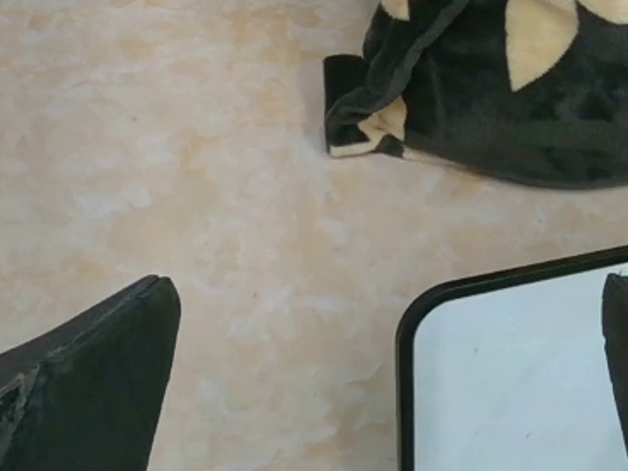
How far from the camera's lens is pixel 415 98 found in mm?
499

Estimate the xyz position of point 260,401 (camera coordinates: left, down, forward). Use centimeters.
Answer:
(3.0, 9.5, 43.1)

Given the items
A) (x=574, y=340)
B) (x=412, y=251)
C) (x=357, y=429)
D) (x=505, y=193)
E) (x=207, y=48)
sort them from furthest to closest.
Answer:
(x=207, y=48) > (x=505, y=193) > (x=412, y=251) > (x=357, y=429) > (x=574, y=340)

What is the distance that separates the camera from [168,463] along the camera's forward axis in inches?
16.09

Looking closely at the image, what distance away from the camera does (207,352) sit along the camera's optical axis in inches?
17.47

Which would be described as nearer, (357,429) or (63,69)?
(357,429)

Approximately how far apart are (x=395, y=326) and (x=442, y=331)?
0.681 ft

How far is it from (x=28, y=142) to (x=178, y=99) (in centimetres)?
10.5

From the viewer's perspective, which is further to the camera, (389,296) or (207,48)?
(207,48)

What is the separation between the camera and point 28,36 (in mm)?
556

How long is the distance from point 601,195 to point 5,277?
16.22 inches

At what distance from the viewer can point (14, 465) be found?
0.301 feet

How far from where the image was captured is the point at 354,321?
465mm

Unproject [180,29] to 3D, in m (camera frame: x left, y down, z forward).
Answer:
(0.103, -0.161, 0.581)

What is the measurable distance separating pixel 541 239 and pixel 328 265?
15.7cm

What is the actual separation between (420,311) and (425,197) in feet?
0.901

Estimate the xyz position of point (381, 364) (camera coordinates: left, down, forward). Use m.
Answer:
(-0.042, 0.078, 0.452)

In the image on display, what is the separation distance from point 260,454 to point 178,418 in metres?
0.050

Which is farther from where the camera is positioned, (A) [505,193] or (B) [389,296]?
(A) [505,193]

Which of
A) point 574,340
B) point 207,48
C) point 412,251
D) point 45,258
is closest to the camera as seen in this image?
point 574,340

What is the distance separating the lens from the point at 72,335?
0.374ft

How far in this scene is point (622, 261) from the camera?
0.899 feet

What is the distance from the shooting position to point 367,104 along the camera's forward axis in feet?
1.630
